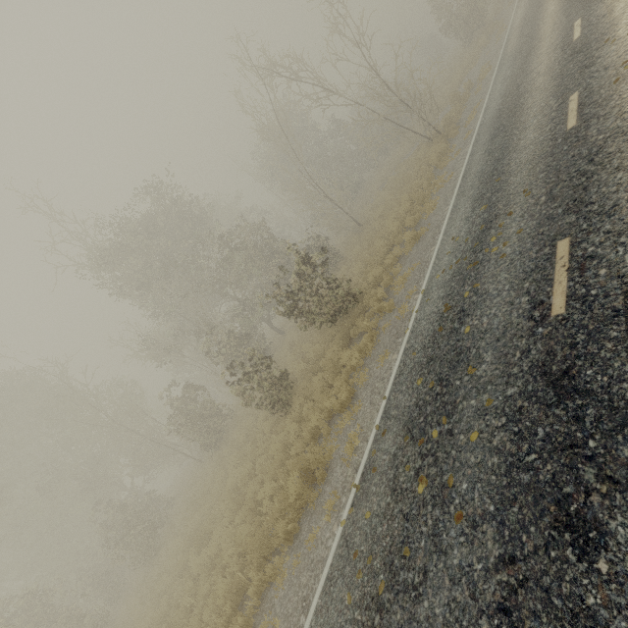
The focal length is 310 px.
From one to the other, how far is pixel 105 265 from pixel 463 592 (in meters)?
20.0

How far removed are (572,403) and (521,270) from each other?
271cm

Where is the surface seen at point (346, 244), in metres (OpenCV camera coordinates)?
(2.44, -5.14, 23.34)

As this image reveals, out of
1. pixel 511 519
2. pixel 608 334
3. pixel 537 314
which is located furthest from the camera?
pixel 537 314

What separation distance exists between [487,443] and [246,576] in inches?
311

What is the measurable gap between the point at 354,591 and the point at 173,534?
16.9 m

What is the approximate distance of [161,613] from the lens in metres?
11.1

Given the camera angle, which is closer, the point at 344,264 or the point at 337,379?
the point at 337,379

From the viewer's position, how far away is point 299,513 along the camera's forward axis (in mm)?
7668

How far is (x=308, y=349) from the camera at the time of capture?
50.5ft

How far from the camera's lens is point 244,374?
40.1ft

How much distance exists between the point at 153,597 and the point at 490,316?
1688cm

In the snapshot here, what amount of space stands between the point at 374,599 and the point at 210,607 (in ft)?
22.2

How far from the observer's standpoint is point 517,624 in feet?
9.23

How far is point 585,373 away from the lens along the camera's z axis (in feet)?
11.6

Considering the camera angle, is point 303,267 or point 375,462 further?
point 303,267

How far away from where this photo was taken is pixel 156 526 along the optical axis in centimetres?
1962

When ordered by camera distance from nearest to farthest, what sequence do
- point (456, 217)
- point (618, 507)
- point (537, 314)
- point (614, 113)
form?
point (618, 507) < point (537, 314) < point (614, 113) < point (456, 217)

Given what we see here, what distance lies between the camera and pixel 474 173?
9.93m

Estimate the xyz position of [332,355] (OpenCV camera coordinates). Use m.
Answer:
(0.66, 1.51, 11.34)

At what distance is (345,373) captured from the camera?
980 centimetres

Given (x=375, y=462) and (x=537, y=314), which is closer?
(x=537, y=314)
